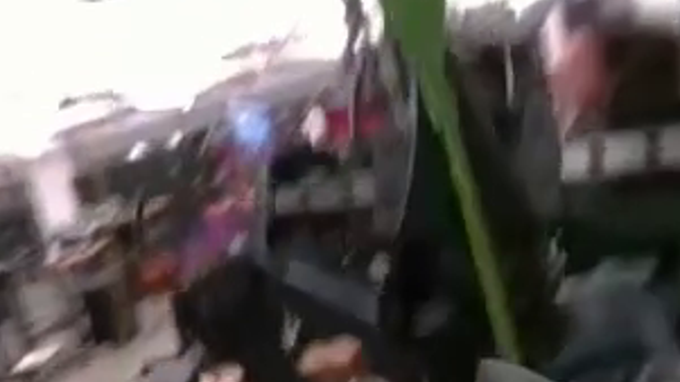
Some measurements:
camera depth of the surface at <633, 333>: 204.4 cm.
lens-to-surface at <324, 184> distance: 32.9 cm.
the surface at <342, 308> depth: 43.0 cm.
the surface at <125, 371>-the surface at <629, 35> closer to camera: The surface at <629, 35>.
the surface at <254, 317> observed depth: 56.3 cm.
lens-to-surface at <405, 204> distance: 29.7 cm.
